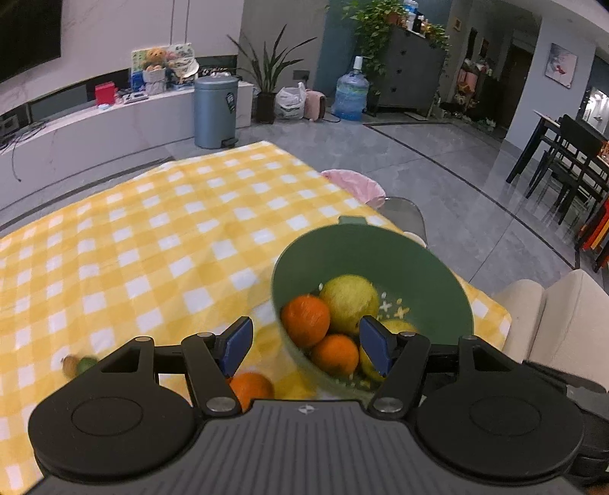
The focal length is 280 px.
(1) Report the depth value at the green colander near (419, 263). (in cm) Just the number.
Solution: 30.5
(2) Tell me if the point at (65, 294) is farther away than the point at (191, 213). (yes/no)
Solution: no
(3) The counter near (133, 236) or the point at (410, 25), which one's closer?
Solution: counter near (133, 236)
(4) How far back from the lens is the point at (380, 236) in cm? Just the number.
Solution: 31.0
